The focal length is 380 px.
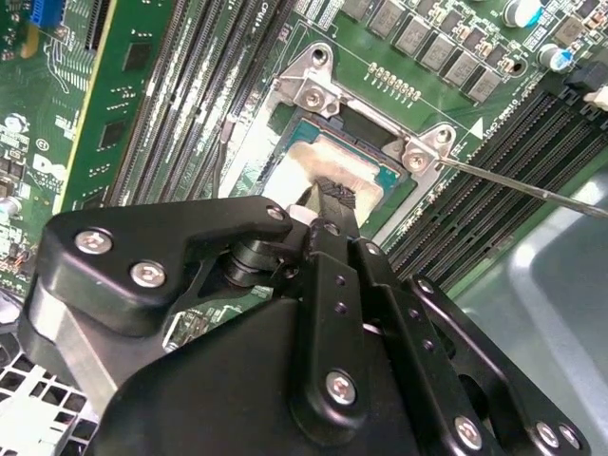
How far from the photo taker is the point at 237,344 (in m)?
0.068

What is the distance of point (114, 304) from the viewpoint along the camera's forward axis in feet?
0.208

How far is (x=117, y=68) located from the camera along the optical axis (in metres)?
0.113

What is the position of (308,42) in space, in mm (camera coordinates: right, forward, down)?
(2, 129, -63)

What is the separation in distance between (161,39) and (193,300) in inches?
3.51

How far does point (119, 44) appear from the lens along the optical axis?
107 millimetres

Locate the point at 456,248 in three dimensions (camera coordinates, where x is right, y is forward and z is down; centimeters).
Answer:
(7.1, 17.2, 1.0)

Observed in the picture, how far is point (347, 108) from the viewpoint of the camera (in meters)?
0.140

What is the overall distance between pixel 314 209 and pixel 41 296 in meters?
0.092

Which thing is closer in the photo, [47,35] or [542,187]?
[47,35]

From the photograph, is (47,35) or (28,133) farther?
(28,133)

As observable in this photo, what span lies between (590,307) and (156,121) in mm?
175

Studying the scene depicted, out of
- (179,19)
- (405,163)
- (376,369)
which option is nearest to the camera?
(376,369)

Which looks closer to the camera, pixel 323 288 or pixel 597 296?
pixel 323 288

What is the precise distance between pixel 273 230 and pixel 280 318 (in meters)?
0.032

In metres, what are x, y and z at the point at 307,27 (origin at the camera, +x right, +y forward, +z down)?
(0.002, 0.127, -0.067)

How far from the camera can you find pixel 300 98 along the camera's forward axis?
0.135 metres

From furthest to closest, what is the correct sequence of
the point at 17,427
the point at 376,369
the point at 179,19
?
the point at 17,427
the point at 179,19
the point at 376,369

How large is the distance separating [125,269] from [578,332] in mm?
149

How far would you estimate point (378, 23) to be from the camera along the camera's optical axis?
0.118 m

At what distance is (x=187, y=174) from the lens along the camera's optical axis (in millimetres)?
158

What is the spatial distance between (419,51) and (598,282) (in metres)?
0.105

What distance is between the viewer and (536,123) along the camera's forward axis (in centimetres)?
14.1
